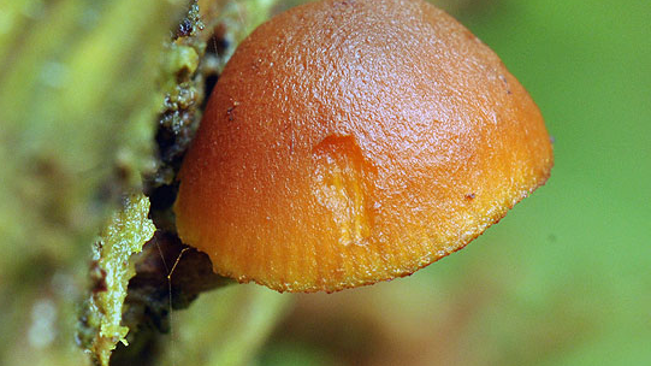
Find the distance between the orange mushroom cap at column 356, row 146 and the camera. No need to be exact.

5 centimeters

